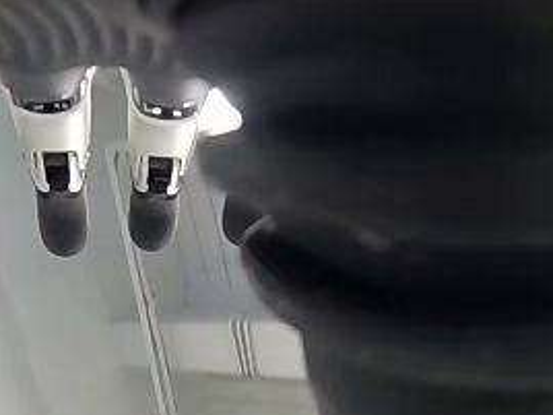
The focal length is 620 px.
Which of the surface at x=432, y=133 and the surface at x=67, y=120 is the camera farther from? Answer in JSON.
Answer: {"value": "surface at x=67, y=120"}
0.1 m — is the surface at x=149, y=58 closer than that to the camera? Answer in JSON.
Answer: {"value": true}
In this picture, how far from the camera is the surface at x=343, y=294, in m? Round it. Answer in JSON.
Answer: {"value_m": 0.06}
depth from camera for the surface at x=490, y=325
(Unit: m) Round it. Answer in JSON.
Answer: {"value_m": 0.06}
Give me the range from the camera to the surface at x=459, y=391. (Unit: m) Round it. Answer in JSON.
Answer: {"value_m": 0.06}
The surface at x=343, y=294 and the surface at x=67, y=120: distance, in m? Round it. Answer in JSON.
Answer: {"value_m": 0.11}
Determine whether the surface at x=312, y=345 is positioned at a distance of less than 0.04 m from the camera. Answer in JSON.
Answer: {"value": false}
